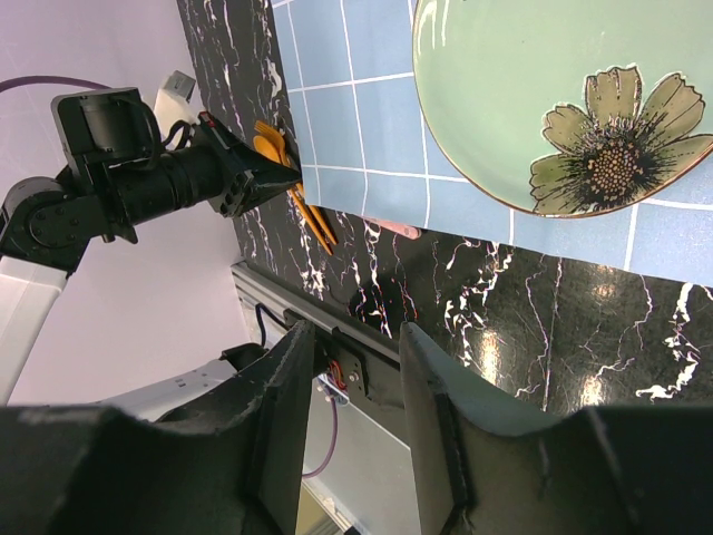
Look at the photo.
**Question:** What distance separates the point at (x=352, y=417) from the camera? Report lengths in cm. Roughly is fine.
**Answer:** 68

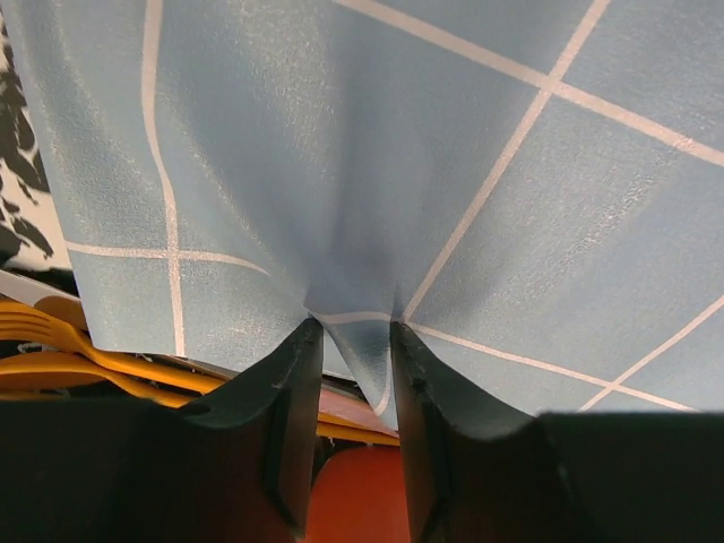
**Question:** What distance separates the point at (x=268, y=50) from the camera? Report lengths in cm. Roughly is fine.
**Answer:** 9

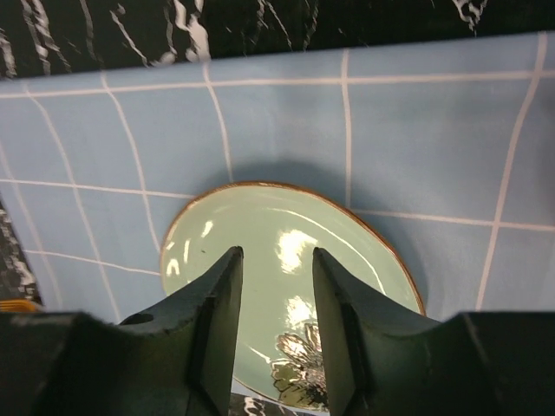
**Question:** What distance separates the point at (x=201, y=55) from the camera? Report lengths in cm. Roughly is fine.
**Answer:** 21

